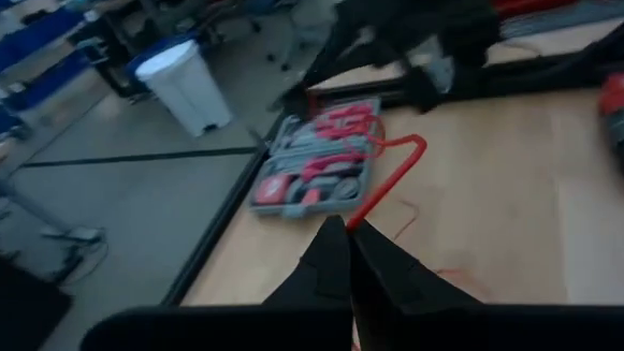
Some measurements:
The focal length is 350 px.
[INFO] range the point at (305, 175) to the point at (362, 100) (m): 0.206
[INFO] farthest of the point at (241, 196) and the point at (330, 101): point at (330, 101)
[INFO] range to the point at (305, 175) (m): 0.575
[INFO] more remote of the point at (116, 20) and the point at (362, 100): point at (116, 20)
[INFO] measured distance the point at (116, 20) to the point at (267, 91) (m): 1.766
